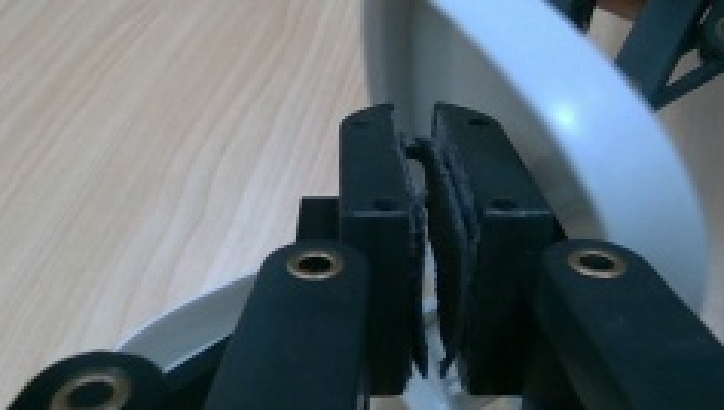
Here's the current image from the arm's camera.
From the viewpoint of this photo, the surface at 59,22 is 424 mm away.
From the camera's viewpoint, the farther of the surface at 59,194 and the surface at 603,350 is the surface at 59,194.
Relative to the camera, the surface at 138,126 sits at a depth of 354 mm.
Of the surface at 282,353 and the surface at 16,16, the one farther from the camera is the surface at 16,16.
The surface at 667,328 sits 65 mm from the camera.
distance from the surface at 282,353 to the surface at 667,328 is roughly 37 mm
